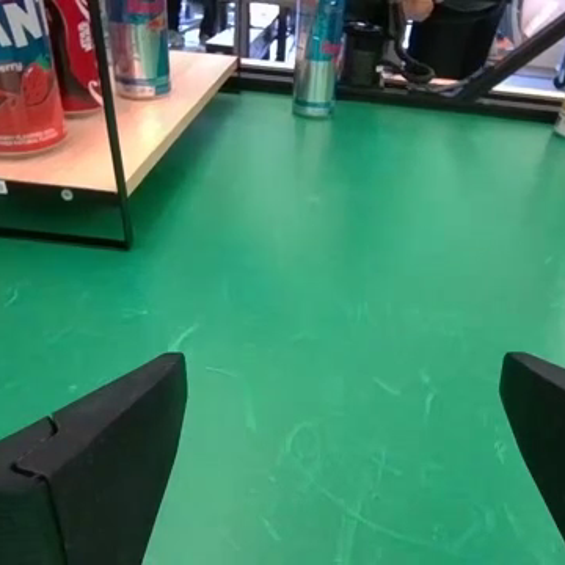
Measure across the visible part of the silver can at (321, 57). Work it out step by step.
Actual span ≈ 5.4 cm
Endpoints: (295, 56), (339, 59)
Span in pixels = √((339 − 295)² + (59 − 56)²) = 44 px
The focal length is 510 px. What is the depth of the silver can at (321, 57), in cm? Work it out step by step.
Depth = focal length × actual span ÷ span in pixels = 510 × 5.4 ÷ 44 = 62.6 cm
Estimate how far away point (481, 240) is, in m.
0.42
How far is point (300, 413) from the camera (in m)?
0.26
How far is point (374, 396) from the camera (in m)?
0.27
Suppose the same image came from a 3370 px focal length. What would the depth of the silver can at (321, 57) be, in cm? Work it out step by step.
Depth = focal length × actual span ÷ span in pixels = 3370 × 5.4 ÷ 44 = 413.6 cm
